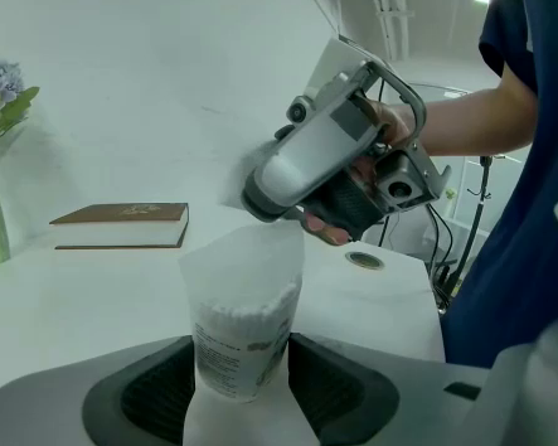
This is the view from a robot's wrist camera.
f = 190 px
**Question:** Compute the depth of pixel <354, 258> in camera coordinates.
**Answer:** 332 mm

**Question:** Guess how far pixel <184, 185> is from the lens.
**Answer:** 533 mm

**Question:** cotton swab container visible? Return a boolean.
**Answer:** true

